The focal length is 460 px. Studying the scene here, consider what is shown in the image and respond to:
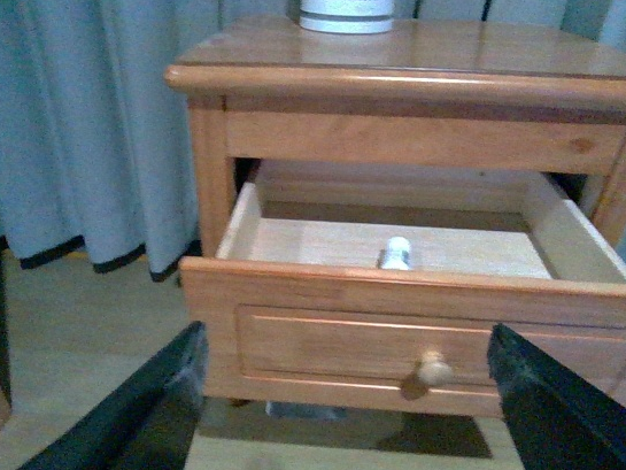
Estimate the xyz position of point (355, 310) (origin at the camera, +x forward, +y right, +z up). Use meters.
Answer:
(0.342, 0.032, -0.057)

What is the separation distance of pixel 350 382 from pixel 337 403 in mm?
32

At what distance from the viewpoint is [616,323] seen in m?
0.333

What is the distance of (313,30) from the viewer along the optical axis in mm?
620

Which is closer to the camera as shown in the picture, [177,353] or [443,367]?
[177,353]

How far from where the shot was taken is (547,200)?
52.3cm

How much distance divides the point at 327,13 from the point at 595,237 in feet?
1.381

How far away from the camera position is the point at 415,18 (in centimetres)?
75.6

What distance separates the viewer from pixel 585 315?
331 mm

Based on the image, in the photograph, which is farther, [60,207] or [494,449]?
[60,207]

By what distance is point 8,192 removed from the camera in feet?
2.790

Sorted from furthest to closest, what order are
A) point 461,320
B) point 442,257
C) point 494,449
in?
point 494,449
point 442,257
point 461,320

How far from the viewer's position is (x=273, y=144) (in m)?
0.463

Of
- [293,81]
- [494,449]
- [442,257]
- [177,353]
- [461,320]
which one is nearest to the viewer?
[177,353]

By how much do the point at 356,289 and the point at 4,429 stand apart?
611 mm

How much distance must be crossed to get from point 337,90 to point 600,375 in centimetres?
32.4

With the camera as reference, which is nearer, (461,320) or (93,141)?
(461,320)

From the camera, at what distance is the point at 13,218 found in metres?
0.875

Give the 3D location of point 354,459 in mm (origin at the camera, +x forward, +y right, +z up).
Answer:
(628, 57, -311)

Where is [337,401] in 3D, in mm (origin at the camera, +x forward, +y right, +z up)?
(398, 21, -146)

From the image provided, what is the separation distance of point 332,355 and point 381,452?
1.150 feet

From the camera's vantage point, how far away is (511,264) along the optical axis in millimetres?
505

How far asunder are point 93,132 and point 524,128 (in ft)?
2.266
